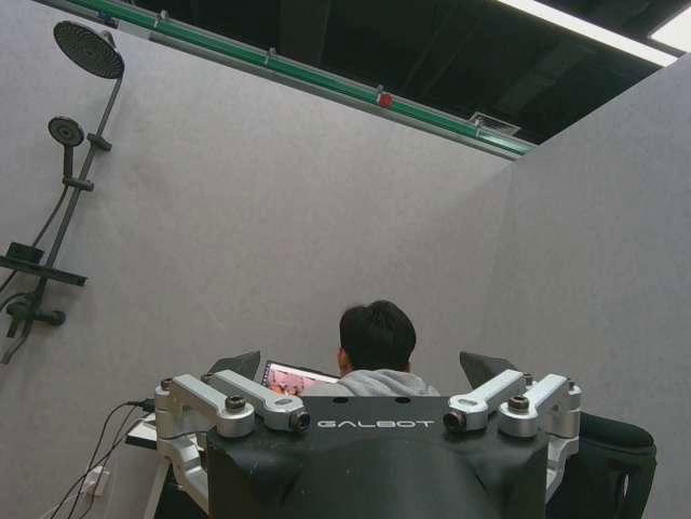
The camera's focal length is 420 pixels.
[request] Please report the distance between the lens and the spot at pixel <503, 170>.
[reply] Looks like 210.2 centimeters.
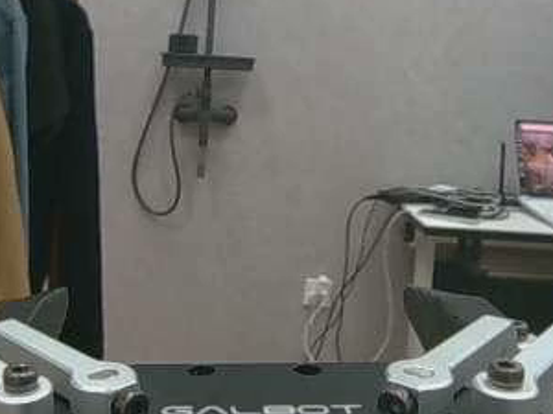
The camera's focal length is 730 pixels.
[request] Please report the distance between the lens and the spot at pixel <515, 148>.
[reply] Looks like 238.9 centimeters.
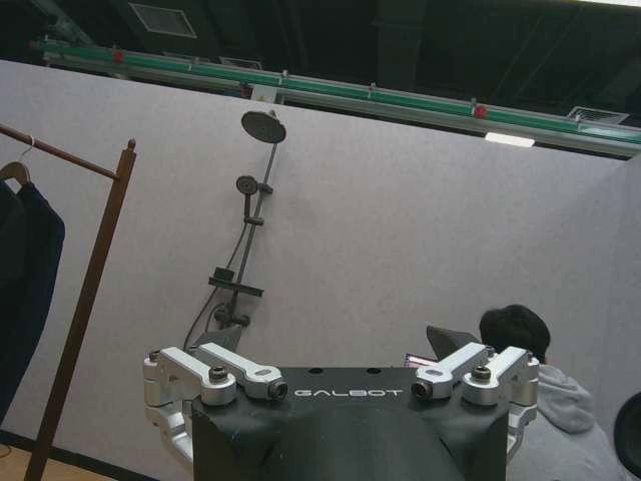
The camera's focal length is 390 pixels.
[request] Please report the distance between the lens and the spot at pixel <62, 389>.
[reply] Looks like 129.7 centimeters.
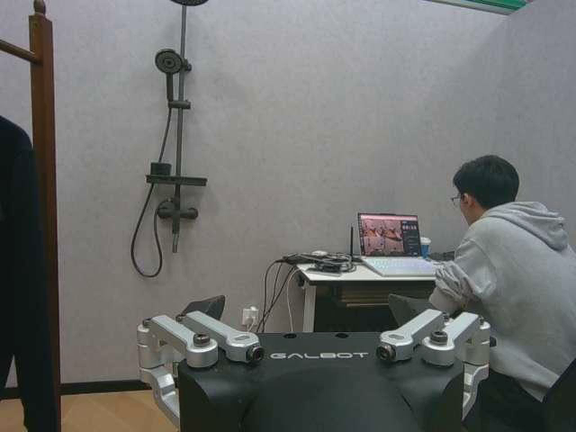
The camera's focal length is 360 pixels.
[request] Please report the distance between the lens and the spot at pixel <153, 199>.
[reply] Looks like 179.4 centimeters.
